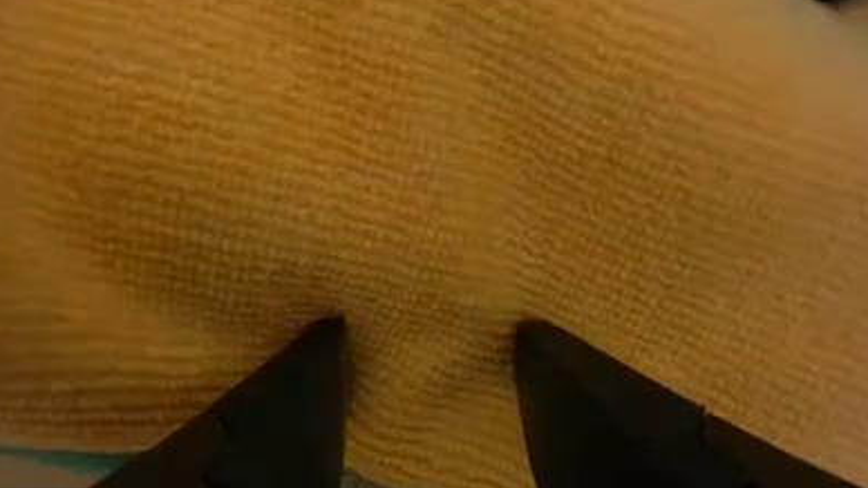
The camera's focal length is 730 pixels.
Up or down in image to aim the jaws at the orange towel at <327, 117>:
up
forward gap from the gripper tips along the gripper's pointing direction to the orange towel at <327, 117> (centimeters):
0.6
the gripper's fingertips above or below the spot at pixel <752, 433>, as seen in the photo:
above
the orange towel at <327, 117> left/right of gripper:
left
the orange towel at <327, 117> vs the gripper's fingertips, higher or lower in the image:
higher
